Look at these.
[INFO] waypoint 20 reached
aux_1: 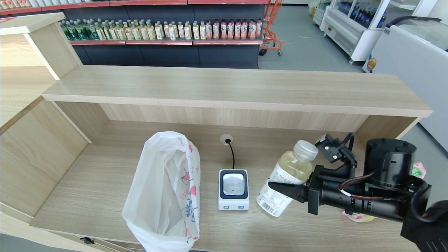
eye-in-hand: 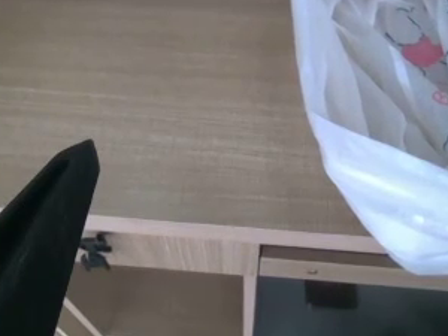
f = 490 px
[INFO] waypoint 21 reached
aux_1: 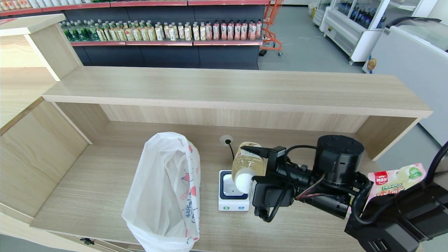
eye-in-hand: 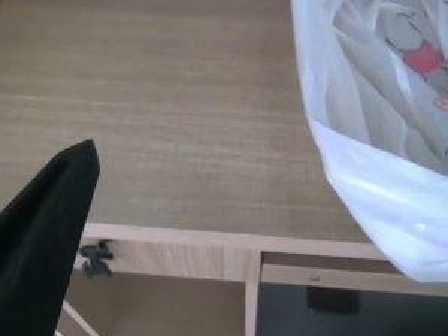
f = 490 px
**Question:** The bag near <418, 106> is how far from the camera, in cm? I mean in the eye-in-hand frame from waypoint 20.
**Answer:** About 43.8 centimeters

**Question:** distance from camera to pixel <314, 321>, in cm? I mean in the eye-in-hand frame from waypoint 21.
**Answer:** About 105.0 centimeters

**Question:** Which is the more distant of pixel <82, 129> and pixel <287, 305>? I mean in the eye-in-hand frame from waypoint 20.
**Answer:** Pixel <287, 305>

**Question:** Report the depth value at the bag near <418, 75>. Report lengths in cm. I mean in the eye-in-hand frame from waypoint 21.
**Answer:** About 48.6 centimeters

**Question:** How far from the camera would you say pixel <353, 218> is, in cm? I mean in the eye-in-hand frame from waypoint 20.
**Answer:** About 40.3 centimeters

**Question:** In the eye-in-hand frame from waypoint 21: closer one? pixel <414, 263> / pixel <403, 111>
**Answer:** Pixel <414, 263>

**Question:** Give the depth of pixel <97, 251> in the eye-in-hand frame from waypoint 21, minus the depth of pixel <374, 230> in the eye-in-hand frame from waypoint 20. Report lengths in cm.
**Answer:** 9.4 centimeters

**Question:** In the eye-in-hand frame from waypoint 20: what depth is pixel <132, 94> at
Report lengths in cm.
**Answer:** About 48.0 centimeters

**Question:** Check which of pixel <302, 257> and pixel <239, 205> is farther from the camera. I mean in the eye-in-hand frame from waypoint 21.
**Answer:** Pixel <302, 257>

